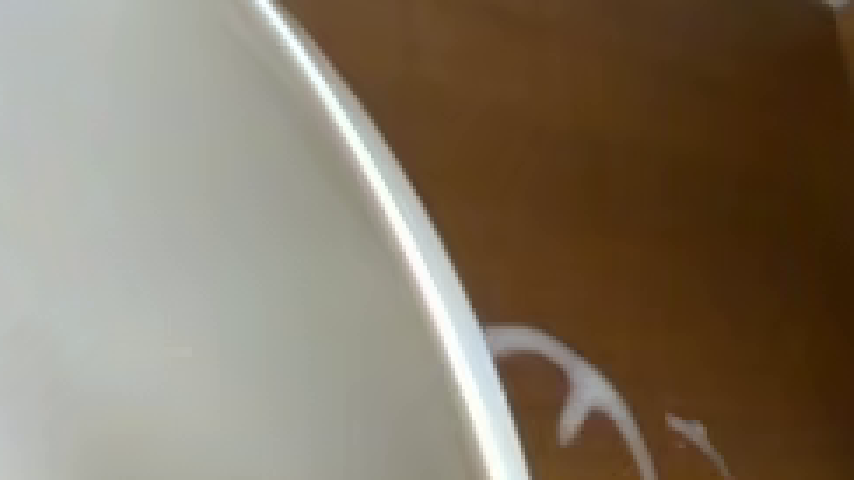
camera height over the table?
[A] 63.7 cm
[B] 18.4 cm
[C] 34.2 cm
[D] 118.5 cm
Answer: C
